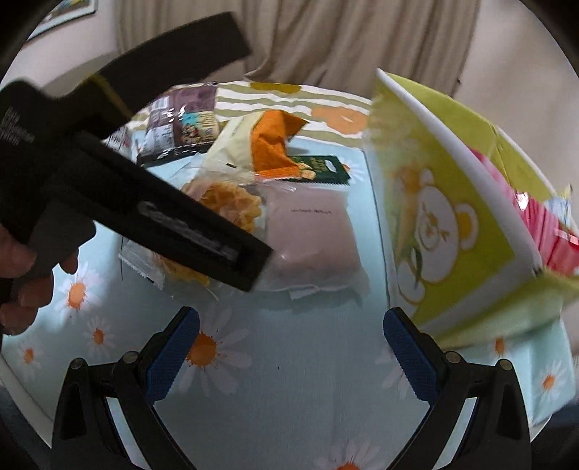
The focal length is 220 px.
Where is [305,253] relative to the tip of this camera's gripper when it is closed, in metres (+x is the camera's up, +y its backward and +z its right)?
(0.033, -0.007, 0.008)

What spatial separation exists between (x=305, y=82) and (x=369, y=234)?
134.7 cm

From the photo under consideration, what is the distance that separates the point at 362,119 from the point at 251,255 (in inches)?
38.34

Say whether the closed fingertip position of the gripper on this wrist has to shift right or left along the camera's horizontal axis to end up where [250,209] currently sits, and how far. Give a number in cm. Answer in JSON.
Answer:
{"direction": "left", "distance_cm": 2.8}

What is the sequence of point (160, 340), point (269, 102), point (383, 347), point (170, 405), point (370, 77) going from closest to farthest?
point (160, 340)
point (170, 405)
point (383, 347)
point (269, 102)
point (370, 77)

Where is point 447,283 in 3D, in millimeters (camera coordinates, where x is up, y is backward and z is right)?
(-18, -88, 78)

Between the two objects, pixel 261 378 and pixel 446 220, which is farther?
pixel 261 378

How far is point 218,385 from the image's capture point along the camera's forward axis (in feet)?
0.368

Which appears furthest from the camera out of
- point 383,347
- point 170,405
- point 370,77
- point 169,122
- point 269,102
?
point 370,77

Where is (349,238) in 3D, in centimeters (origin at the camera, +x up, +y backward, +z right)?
(0.6, -14.9, 4.1)

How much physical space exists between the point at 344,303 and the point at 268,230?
0.247 ft

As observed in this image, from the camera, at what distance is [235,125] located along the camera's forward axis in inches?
7.63

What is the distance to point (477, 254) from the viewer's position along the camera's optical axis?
0.069 meters

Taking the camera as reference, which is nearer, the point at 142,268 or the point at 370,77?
the point at 142,268

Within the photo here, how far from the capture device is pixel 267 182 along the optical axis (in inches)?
6.64

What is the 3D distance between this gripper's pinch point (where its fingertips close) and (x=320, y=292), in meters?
0.035

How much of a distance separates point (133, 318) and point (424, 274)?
0.644 ft

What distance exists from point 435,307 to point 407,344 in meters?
0.034

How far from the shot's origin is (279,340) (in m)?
0.134

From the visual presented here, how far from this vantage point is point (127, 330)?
120 millimetres

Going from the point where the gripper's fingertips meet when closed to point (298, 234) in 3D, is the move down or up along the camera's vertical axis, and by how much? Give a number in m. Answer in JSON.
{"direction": "up", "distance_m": 0.045}

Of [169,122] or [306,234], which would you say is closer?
[306,234]

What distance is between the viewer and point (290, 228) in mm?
145

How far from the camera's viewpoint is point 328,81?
3.382 feet

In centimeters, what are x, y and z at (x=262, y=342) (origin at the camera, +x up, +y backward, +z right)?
(-6.2, -13.3, -1.8)

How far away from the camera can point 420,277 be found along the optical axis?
0.373 ft

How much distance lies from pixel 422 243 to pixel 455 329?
0.180 ft
